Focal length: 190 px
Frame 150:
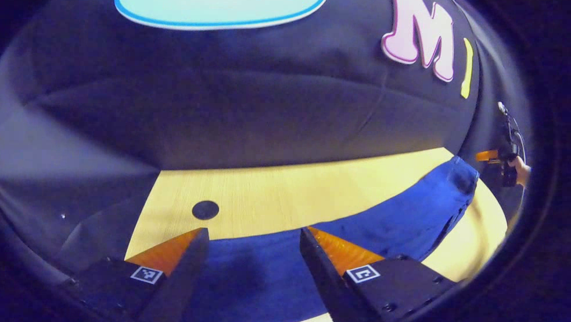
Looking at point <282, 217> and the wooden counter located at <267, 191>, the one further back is the wooden counter located at <267, 191>.
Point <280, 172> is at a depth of 13 in.
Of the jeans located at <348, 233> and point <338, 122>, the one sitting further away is point <338, 122>.
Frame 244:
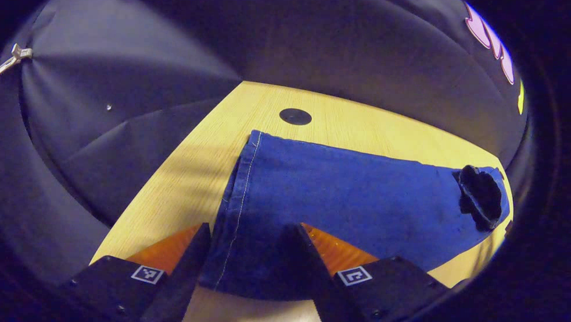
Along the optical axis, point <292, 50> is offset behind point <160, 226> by 6 in.
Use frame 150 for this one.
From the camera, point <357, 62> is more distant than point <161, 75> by 2 in.
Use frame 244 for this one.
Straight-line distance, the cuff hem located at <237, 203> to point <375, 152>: 9 in.
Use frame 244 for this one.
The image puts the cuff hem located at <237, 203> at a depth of 7 in.
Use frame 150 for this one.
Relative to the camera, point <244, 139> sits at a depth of 10 in.
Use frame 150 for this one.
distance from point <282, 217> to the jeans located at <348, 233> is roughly 4 in
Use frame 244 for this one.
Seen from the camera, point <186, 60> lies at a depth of 11 in.
